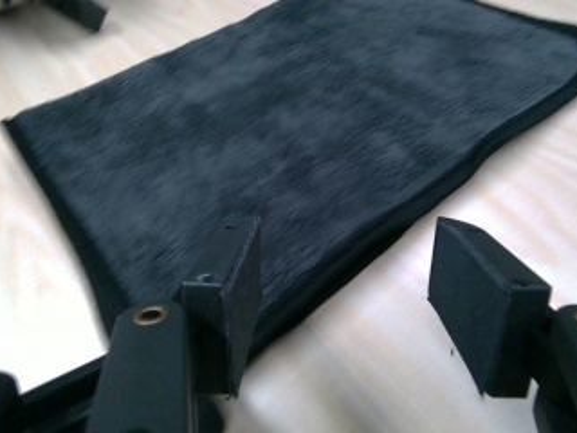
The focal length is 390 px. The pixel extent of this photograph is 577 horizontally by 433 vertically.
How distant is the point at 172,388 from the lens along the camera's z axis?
0.180ft

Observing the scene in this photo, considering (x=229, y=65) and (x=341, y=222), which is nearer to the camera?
(x=341, y=222)

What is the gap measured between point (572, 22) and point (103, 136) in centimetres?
31.3

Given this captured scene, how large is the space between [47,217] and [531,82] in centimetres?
26.7

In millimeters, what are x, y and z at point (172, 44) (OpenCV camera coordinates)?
(-87, -130, 298)

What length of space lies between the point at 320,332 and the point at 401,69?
16.3 cm

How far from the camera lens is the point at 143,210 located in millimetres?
191

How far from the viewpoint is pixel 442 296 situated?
9.5 centimetres

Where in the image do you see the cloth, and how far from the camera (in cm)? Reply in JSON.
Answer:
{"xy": [305, 116], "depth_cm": 21.3}

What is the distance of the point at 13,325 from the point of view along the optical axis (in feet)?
0.551

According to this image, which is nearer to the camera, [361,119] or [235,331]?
[235,331]

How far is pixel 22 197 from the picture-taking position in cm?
21.4

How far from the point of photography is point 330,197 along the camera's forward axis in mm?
181

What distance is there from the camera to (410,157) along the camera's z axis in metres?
0.189

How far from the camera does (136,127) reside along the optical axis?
8.90 inches

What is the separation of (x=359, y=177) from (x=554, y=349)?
0.423ft

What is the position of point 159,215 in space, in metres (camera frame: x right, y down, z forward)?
(-0.060, 0.000, 0.188)

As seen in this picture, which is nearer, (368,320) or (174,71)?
(368,320)
